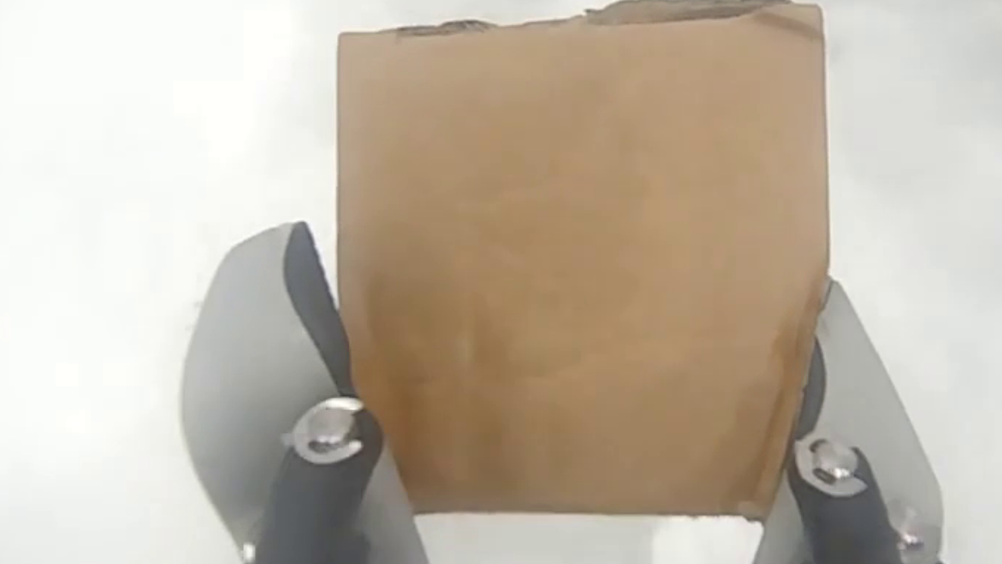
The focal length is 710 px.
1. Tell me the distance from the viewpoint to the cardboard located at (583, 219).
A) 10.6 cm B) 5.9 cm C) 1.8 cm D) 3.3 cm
A
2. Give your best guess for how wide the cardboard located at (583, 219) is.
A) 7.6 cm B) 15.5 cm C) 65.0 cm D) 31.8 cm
A
